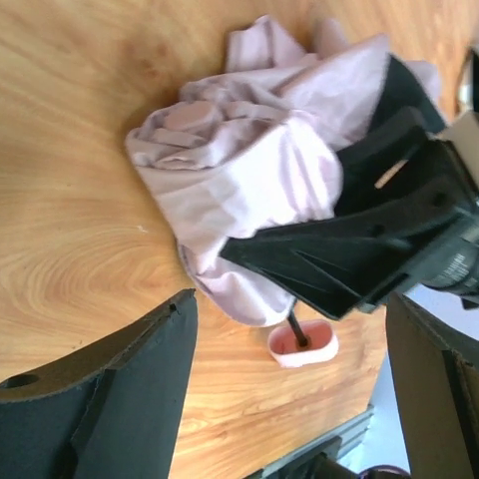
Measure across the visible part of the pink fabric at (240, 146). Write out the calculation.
Physical size ≈ 15.5 cm
Edge pixels: (189, 274), (287, 33)
Apparent size = √((287 − 189)² + (274 − 33)²) = 260 px
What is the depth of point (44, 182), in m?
0.167
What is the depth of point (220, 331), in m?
0.303
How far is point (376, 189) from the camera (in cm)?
25.3
